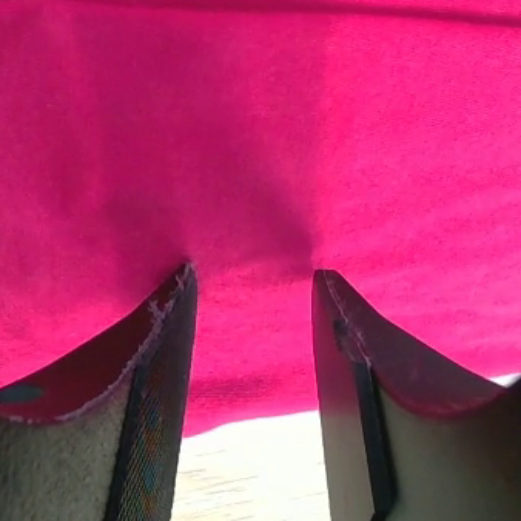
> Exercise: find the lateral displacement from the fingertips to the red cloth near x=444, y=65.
4.2 centimetres to the right, approximately.
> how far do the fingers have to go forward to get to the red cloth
Still 2.5 centimetres.
